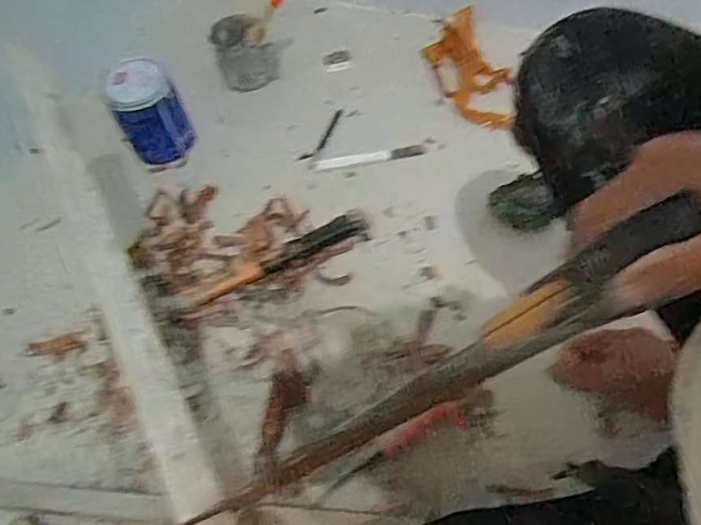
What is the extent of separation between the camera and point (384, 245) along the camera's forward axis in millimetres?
838

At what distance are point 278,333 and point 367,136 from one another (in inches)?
14.51

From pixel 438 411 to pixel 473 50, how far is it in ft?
2.14

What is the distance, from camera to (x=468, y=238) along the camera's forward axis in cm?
82.6

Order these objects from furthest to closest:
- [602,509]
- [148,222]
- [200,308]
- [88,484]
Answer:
1. [148,222]
2. [200,308]
3. [88,484]
4. [602,509]

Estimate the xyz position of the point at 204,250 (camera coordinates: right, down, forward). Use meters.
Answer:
(-0.211, -0.018, 0.862)

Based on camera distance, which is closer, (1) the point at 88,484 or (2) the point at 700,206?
(2) the point at 700,206

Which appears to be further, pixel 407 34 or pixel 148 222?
pixel 407 34

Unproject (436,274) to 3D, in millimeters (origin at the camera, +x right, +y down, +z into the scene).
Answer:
(117, 16, 803)

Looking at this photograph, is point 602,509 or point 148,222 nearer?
point 602,509

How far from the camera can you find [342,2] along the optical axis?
1.09 metres

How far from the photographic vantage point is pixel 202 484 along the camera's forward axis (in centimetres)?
46.4

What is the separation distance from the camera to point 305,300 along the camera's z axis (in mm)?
796

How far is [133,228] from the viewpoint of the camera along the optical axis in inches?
35.54

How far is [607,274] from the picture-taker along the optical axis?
313mm

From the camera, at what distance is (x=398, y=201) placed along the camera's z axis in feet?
2.86

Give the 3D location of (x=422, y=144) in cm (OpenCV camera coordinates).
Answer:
(11.4, -18.8, 94.0)

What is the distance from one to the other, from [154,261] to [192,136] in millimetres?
228

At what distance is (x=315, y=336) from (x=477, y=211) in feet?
0.97

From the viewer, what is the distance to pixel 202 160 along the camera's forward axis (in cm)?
95.9

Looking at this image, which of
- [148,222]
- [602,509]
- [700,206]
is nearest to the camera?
[700,206]

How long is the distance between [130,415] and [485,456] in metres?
0.43

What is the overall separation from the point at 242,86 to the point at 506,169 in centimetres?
47.6
